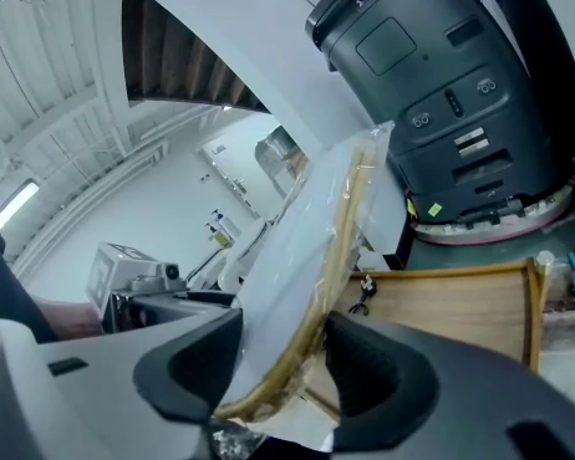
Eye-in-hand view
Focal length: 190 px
Question: closer one? the surface at (253,250) / the surface at (237,170)
Answer: The surface at (253,250), I think.

Question: Camera-wise, the surface at (186,253) or the surface at (222,54), which is closer?
Answer: The surface at (222,54), I think.

Question: What's the depth of the surface at (178,182) in this frame?
Answer: 292 cm.

Question: I want to know how far the surface at (131,169) is from the camera.
Answer: Looks like 233 cm.

Question: What's the depth to the surface at (253,175)?
Answer: 352 cm.

